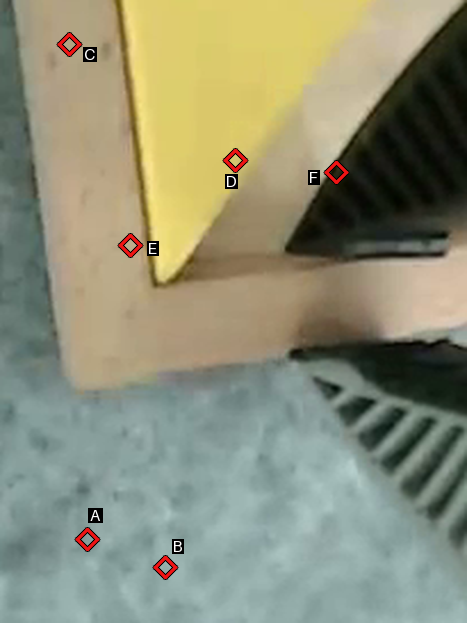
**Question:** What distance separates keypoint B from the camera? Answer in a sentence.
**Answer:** Relative to the camera, keypoint B sits at a depth of 12.5 cm.

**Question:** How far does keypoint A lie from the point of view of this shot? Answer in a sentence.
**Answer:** By my estimate, keypoint A is 12.1 cm from the camera.

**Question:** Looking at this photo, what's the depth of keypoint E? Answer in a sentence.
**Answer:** The range from the camera to keypoint E is 11.2 cm.

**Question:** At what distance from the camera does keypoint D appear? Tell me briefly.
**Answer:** Keypoint D sits 11.6 cm from the camera.

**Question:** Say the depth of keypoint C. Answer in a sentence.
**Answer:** Along the camera's viewing axis, keypoint C is 10.8 cm out.

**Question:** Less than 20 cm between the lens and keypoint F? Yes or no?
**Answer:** yes

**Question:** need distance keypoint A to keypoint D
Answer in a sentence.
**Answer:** Keypoint D lies at a distance from keypoint A of about 4.7 cm.

